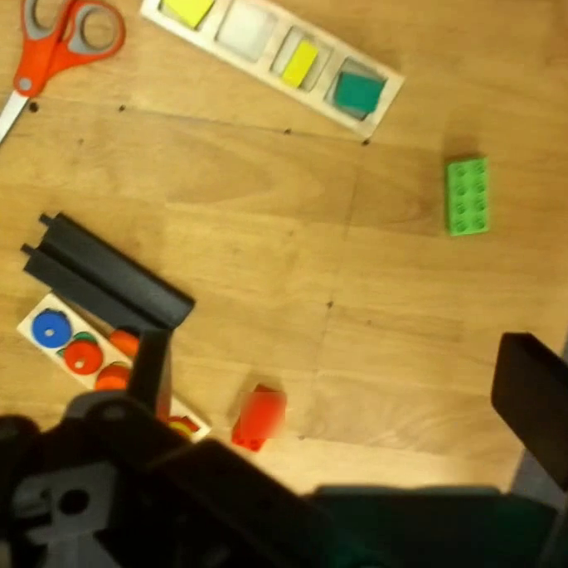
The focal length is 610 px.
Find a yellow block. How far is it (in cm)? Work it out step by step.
Position in the image: (305, 55)
Endpoints: (288, 84), (310, 44)
Size in the image = sqrt((310 - 288)^2 + (84 - 44)^2) = 46 px
True size ≈ 3.5 cm
Depth = focal length * true size / size in the image = 610 * 3.5 / 46 = 46.4 cm
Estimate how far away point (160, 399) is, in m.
0.13
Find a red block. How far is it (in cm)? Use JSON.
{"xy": [261, 417], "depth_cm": 60.1}
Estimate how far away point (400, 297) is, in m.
0.57
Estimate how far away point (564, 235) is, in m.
0.54
